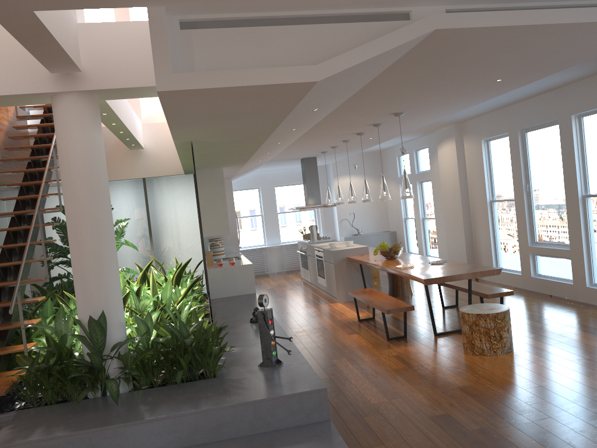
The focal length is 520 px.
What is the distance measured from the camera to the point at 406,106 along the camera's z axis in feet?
18.2

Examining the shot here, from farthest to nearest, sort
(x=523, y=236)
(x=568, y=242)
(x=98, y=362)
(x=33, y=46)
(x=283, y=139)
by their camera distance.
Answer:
(x=523, y=236), (x=568, y=242), (x=283, y=139), (x=98, y=362), (x=33, y=46)

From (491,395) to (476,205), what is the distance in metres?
5.32

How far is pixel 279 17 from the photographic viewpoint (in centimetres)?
299

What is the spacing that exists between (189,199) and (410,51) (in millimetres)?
5362

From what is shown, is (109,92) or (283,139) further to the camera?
(283,139)

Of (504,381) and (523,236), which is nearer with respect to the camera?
(504,381)

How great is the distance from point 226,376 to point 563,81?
5.13 meters

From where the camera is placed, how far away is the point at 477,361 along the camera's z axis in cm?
472

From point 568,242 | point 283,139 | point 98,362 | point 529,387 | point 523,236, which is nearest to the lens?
point 98,362

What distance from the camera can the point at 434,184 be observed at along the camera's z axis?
10.2m

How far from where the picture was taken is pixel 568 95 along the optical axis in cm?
637

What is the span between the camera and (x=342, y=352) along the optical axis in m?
5.46

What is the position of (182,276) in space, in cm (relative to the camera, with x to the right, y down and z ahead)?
(-145, 65, 647)

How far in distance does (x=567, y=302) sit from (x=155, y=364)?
5.25 m

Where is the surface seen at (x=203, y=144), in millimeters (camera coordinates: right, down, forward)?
(-900, -756, 4912)

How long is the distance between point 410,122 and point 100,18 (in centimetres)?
589

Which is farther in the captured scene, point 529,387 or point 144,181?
point 144,181

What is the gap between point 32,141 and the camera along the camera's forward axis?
7.61 metres

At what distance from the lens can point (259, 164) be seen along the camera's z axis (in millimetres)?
9807

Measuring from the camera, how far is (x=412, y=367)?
477cm

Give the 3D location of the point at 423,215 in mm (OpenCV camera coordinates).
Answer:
(2667, -180, 11025)

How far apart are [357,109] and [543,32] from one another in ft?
7.54
